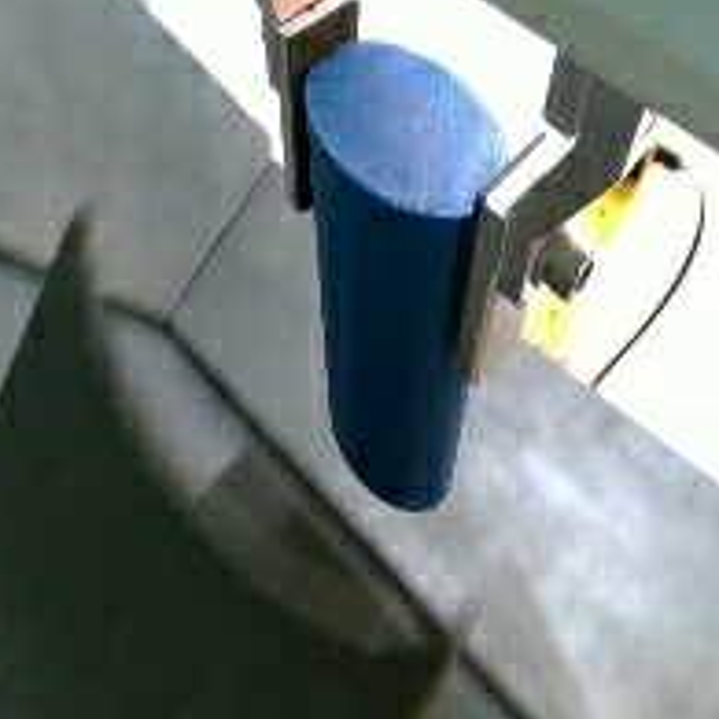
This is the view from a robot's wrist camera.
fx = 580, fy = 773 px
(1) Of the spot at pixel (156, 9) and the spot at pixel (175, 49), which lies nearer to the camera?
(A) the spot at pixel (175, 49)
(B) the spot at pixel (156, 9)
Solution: A
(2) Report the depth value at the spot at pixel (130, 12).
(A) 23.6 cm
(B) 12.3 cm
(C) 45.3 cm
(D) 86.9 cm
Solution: C
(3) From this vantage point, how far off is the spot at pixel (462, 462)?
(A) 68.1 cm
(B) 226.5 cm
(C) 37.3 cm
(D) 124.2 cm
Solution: C
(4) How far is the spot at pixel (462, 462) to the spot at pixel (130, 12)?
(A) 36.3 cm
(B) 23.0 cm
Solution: A
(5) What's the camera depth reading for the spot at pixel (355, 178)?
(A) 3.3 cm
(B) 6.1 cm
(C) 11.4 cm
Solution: C
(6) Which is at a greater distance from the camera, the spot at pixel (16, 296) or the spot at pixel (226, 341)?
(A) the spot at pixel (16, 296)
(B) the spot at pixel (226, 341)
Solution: B
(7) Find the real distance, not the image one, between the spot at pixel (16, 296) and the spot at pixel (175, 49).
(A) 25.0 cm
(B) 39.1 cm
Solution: A
